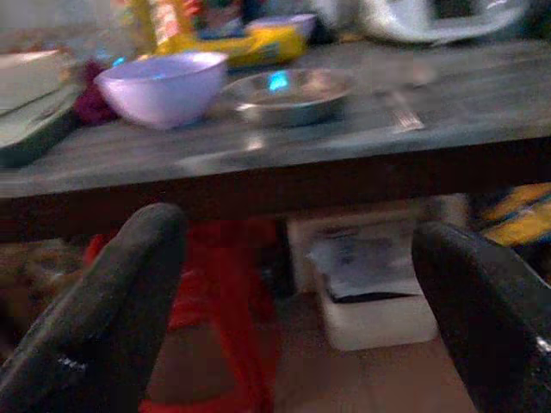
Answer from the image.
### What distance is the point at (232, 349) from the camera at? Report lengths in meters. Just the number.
0.637

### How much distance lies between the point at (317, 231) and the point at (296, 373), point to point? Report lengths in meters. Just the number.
0.370

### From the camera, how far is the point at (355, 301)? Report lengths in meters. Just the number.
0.784

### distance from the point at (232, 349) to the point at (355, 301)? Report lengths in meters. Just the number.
0.300

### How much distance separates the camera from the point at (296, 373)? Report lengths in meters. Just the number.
0.887

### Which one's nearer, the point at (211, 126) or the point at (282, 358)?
point at (211, 126)

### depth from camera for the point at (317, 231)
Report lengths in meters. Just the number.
0.931

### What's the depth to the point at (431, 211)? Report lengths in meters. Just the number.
0.941

